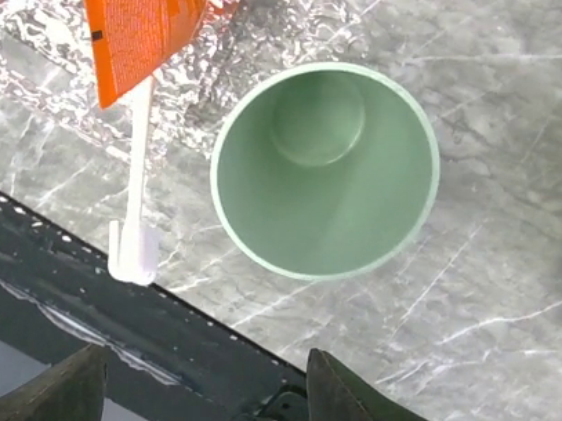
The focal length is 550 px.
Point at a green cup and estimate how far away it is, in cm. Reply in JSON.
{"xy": [326, 156], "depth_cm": 33.2}
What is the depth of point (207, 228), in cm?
37.2
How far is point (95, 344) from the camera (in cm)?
42.6
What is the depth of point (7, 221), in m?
0.390
